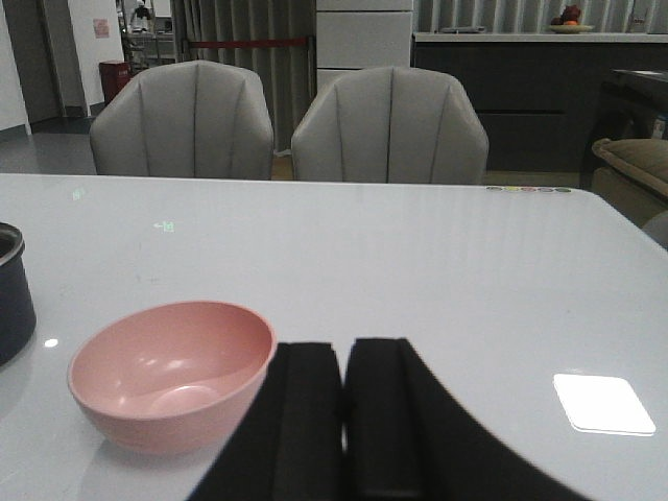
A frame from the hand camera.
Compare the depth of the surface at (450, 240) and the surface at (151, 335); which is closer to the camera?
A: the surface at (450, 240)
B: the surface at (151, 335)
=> B
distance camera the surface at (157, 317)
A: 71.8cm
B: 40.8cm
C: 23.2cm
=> B
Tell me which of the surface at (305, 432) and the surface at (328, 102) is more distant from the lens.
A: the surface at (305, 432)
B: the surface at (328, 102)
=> B
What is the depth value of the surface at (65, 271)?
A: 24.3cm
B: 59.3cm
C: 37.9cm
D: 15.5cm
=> B
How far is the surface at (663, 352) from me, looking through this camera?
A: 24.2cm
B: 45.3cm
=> B
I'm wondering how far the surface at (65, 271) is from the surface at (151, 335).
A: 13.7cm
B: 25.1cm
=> B
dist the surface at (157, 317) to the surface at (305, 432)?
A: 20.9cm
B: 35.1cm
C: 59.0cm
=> B
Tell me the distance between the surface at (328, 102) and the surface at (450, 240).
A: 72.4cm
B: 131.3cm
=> A
